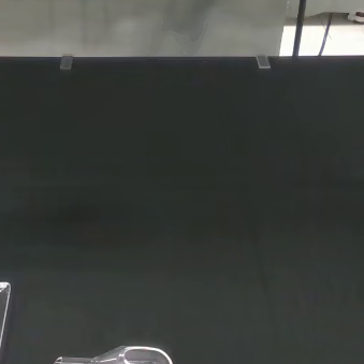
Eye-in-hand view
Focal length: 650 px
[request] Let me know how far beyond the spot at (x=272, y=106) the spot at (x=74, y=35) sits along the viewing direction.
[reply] 14.9 in
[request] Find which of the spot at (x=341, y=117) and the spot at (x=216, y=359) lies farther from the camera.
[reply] The spot at (x=341, y=117)
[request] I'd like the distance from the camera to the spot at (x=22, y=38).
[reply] 52.5 in
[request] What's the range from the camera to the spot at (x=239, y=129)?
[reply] 36.0 in
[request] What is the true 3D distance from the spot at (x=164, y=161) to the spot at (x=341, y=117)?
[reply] 10.8 in
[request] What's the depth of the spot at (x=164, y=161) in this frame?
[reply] 33.4 in
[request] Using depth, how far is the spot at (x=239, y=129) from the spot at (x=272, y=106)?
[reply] 3.1 in
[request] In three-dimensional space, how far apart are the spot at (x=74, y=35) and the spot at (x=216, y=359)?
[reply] 35.7 in
